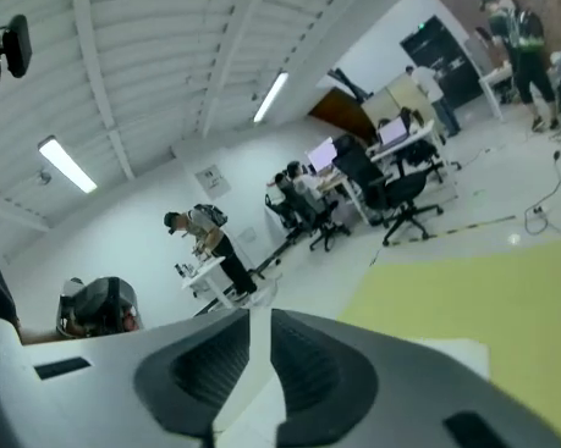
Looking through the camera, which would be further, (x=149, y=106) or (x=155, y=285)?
(x=155, y=285)

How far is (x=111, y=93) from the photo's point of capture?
285.8 centimetres

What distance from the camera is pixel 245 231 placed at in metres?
8.236

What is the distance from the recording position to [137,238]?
6.353 m

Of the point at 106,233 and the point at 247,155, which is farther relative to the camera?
the point at 247,155

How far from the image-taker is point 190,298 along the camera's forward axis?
6.903m

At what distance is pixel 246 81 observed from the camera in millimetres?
6105

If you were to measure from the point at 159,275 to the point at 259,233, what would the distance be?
4.764m

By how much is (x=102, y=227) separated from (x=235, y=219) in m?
5.876

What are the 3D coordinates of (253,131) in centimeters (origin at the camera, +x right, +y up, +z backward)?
(-133.7, 494.0, -922.8)

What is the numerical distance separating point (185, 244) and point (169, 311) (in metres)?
2.949

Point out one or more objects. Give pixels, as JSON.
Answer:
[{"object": "mat", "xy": [500, 294]}, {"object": "white book", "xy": [457, 352]}]

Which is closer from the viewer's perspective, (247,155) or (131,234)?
(131,234)

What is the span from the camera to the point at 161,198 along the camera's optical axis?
7.016 meters

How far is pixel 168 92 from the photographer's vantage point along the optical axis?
4230mm

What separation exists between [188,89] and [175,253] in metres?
6.188

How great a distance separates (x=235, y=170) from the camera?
333.42 inches

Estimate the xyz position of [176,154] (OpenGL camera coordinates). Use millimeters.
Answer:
(-4583, 3184, -7288)
